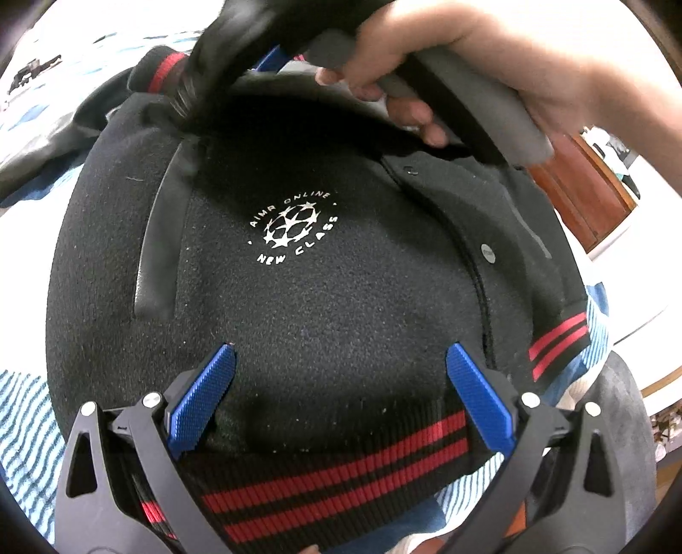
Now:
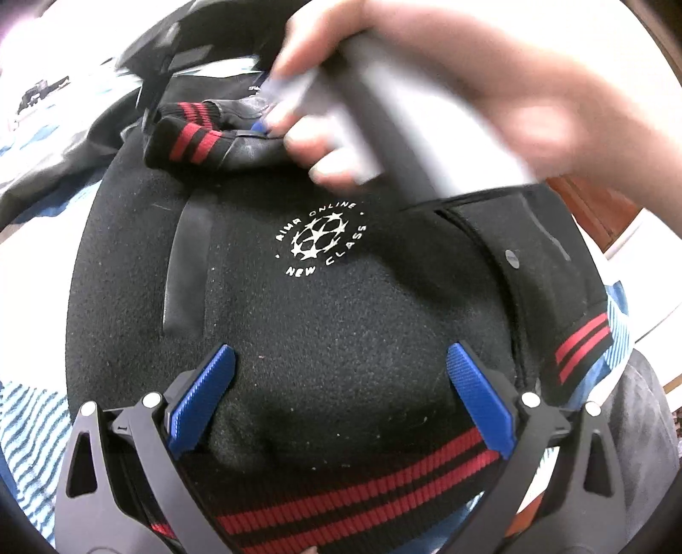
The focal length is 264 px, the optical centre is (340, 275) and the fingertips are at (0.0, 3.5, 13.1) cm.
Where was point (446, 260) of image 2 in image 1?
[418, 252]
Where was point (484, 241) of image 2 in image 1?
[460, 233]
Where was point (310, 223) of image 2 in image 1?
[284, 211]
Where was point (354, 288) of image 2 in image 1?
[320, 279]
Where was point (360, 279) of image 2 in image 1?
[326, 271]
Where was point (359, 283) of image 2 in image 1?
[325, 274]
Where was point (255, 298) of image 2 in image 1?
[226, 283]
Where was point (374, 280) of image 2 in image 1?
[339, 272]
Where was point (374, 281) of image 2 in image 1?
[339, 273]
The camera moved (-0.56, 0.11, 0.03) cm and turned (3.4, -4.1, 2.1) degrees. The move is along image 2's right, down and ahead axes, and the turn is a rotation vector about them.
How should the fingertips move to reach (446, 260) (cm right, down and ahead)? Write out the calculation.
In image 1: (418, 252)
Lens distortion: small
Corrected for the turn = (418, 252) rotated by (-3.4, 4.1, -2.1) degrees = (438, 264)
Disparity in x = 438 - 446 = -8 px, too small to triangulate
Depth: about 14.1 cm
Right of the camera: about 6.0 cm
Down from the camera: about -0.9 cm
From the fingertips = (right, down, depth) - fingertips = (6.0, -0.9, 14.1) - (0.0, 3.5, 13.1) = (6.0, -4.4, 1.0) cm
Is that point where the fingertips would close? no
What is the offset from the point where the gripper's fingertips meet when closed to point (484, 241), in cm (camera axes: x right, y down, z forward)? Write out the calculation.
In image 1: (460, 233)
Lens distortion: too large to triangulate
Depth: about 15.6 cm
Right of the camera: about 9.6 cm
Down from the camera: about -2.3 cm
From the fingertips = (right, down, depth) - fingertips = (9.6, -2.3, 15.6) - (0.0, 3.5, 13.1) = (9.6, -5.8, 2.5) cm
Is that point where the fingertips would close? no
